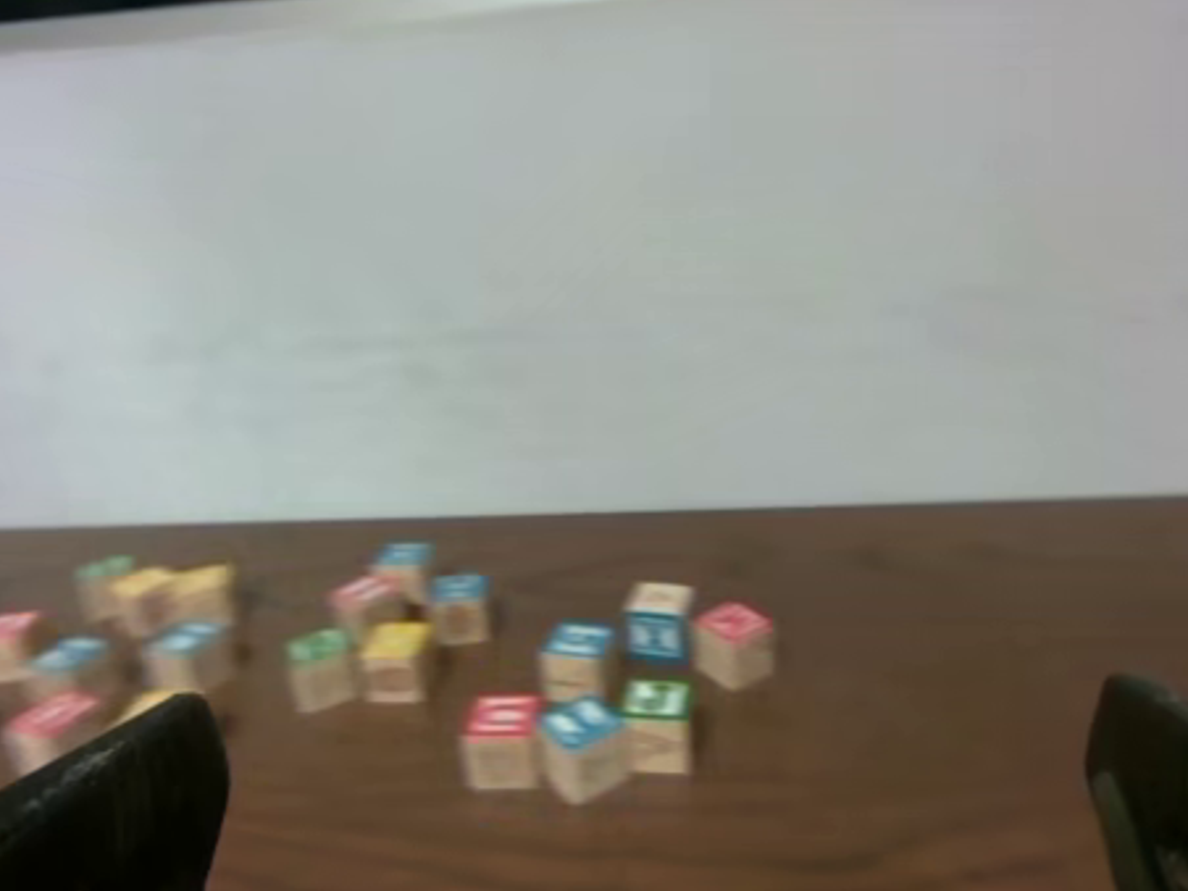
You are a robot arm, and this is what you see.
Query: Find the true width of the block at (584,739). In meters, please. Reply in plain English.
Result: Side to side, the width of the block at (584,739) is about 0.036 meters.
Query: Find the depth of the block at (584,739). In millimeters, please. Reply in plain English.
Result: The distance from the camera to the block at (584,739) is 367 millimeters.
